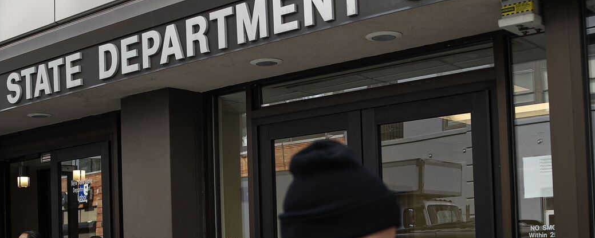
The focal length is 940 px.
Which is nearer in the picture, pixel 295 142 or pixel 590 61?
pixel 590 61

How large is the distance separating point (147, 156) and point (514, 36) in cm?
364

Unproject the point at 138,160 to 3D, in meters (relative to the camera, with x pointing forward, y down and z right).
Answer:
(8.62, 0.38, -1.44)

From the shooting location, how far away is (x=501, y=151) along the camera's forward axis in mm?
6334

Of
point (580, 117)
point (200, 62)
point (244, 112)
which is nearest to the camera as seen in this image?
point (580, 117)

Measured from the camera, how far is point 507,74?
640 cm

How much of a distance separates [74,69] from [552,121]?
4228mm

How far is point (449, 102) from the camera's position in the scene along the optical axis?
268 inches

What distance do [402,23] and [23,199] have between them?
6.88m

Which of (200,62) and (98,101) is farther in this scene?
(98,101)

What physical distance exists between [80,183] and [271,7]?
420 cm

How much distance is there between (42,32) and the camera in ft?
29.9

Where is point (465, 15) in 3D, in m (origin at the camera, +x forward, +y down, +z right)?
(6.05, -0.67, 1.08)

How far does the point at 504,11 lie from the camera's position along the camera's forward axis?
5.75 metres

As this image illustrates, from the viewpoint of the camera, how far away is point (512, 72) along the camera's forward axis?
21.1 ft

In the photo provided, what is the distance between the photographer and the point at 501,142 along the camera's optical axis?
6.33 m

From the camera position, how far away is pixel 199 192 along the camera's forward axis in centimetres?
861

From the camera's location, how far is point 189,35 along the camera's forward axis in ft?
23.5

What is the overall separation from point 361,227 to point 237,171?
6.55 metres

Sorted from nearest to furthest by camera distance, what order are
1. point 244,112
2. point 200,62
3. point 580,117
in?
point 580,117 < point 200,62 < point 244,112

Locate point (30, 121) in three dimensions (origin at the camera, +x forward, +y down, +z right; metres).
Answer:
(9.91, 0.02, -2.79)

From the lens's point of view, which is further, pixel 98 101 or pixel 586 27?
pixel 98 101

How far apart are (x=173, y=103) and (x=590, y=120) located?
155 inches
